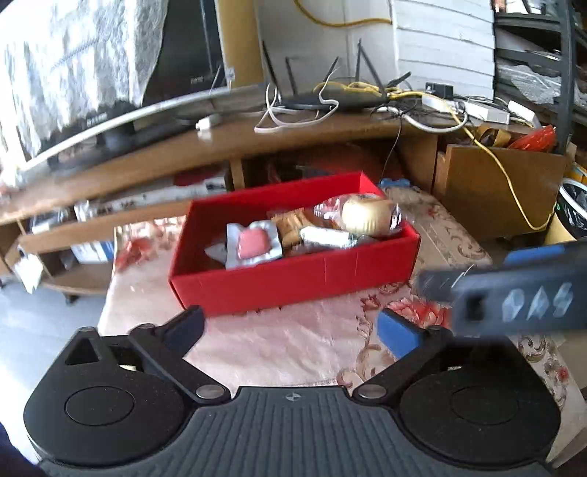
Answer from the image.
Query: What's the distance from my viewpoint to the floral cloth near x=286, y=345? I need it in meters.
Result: 0.278 metres from the camera.
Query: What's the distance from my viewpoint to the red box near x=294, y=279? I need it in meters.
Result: 0.292 metres from the camera.
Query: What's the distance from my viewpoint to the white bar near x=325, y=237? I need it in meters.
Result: 0.296 metres from the camera.
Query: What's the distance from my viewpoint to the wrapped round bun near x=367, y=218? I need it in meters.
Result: 0.301 metres from the camera.
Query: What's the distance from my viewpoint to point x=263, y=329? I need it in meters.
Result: 0.295 metres from the camera.
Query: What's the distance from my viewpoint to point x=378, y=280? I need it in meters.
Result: 0.317 metres from the camera.
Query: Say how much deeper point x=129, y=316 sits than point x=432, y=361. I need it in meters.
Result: The gap is 0.245 metres.
